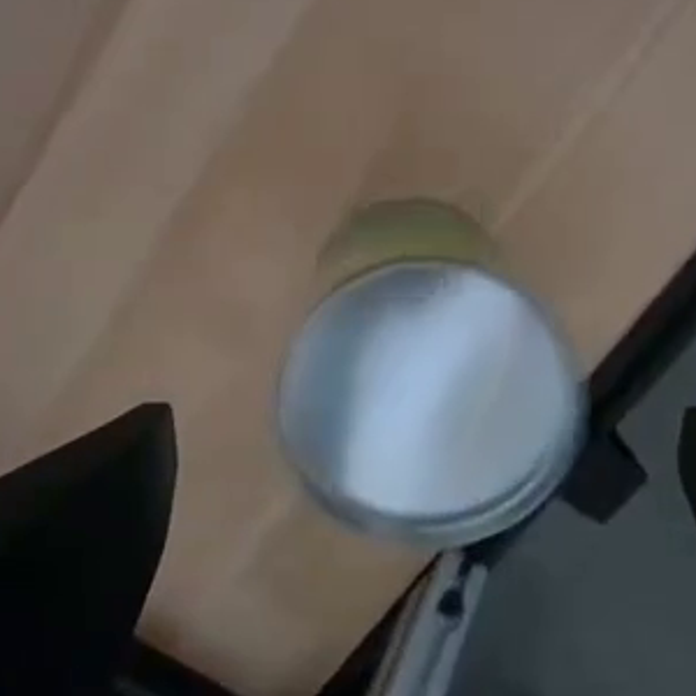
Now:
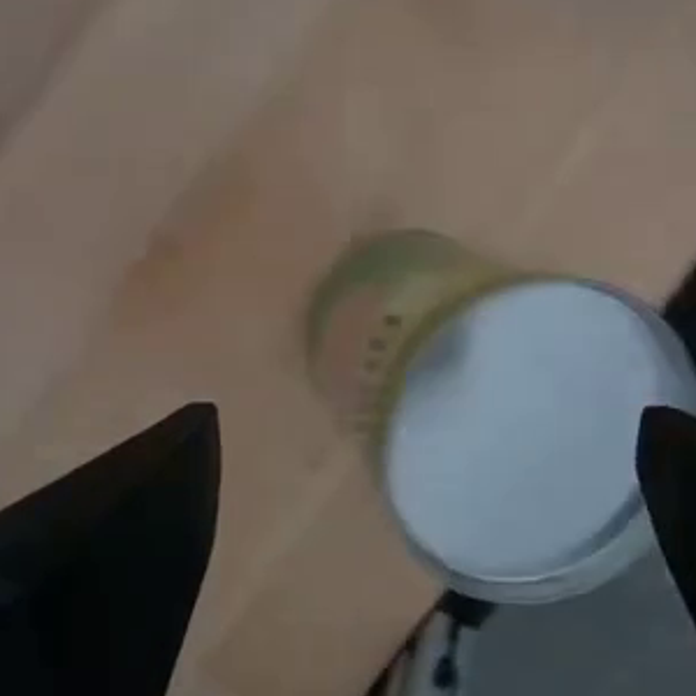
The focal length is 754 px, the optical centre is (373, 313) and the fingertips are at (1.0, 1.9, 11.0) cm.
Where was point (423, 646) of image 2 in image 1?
[436, 577]
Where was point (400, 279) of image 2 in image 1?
[348, 252]
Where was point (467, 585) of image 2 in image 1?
[397, 524]
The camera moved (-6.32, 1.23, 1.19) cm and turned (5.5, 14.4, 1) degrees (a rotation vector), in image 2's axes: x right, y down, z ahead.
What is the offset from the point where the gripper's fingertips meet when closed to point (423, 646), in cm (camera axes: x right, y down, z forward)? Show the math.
Match in image 1: (436, 577)
Lens distortion: small
With the camera's turn undone = (436, 577) rotated by (-5.5, -14.4, -1) degrees = (249, 665)
Parallax in x = 249 - 423 = -174 px
Pixels from centre = 249 - 373 = -124 px
Depth = (focal length * move right - pixels from centre * move ahead) / parallax = (754 * (-6.32) - (-124) * 1.19) / (-174) = (-4765.28 - (-147.56)) / (-174) = -4617.72 / (-174) = 26.5 cm
Right of the camera = (x - centre x) * depth / focal length = (423 - 373) * 26.5 / 754 = 1.8 cm
Down from the camera = (y - centre y) * depth / focal length = (646 - 313) * 26.5 / 754 = 11.7 cm
From the fingertips = (right, down, depth) - fingertips = (1.8, 11.7, 26.5) - (1.0, 1.9, 11.0) = (0.8, 9.8, 15.5) cm
If I closed now, would that point be between the fingertips? no
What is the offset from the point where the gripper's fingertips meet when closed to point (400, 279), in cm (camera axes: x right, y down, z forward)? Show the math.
Match in image 1: (348, 252)
Lens distortion: small
With the camera's turn undone = (348, 252) rotated by (-5.5, -14.4, -1) degrees = (152, 326)
Parallax in x = 152 - 400 = -248 px
Pixels from centre = 152 - 373 = -221 px
Depth = (focal length * move right - pixels from centre * move ahead) / parallax = (754 * (-6.32) - (-221) * 1.19) / (-248) = (-4765.28 - (-262.99)) / (-248) = -4502.29 / (-248) = 18.2 cm
Right of the camera = (x - centre x) * depth / focal length = (400 - 373) * 18.2 / 754 = 0.7 cm
Down from the camera = (y - centre y) * depth / focal length = (279 - 313) * 18.2 / 754 = -0.8 cm
From the fingertips = (right, down, depth) - fingertips = (0.7, -0.8, 18.2) - (1.0, 1.9, 11.0) = (-0.3, -2.7, 7.2) cm
If I closed now, would that point be between the fingertips? no
